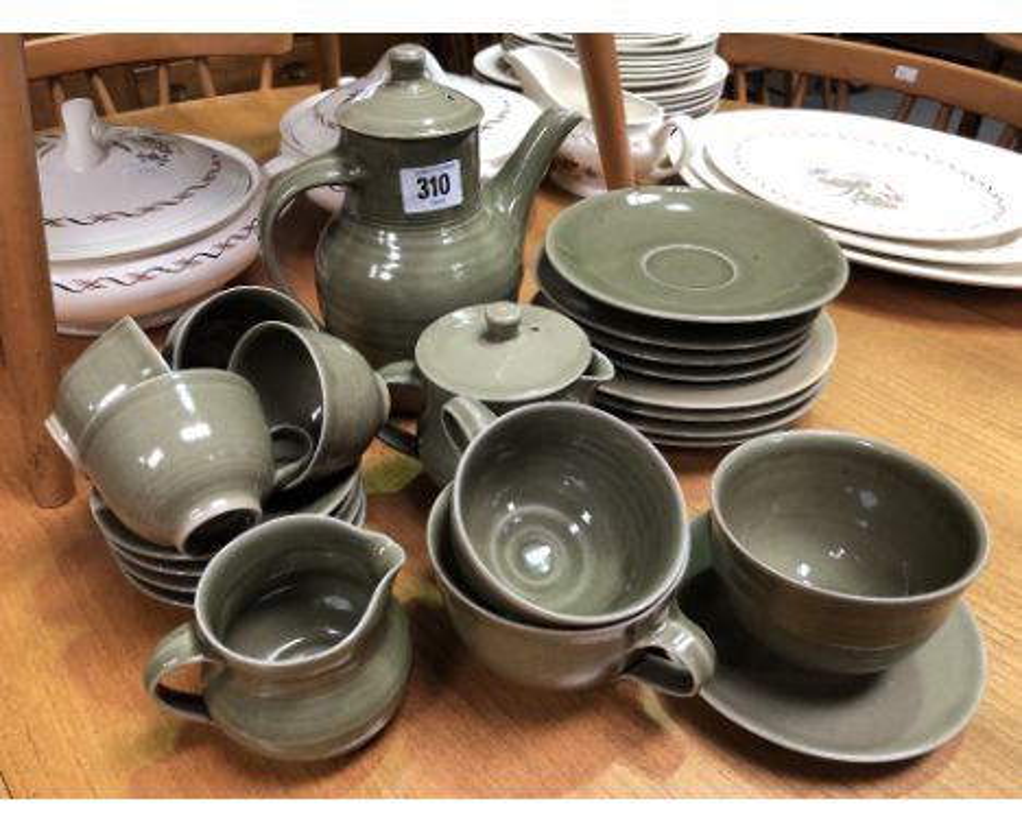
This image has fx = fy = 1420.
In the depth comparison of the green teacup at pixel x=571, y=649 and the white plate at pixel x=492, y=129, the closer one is the green teacup.
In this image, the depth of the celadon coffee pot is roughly 32.9 inches.
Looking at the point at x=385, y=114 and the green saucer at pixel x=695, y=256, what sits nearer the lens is the point at x=385, y=114.
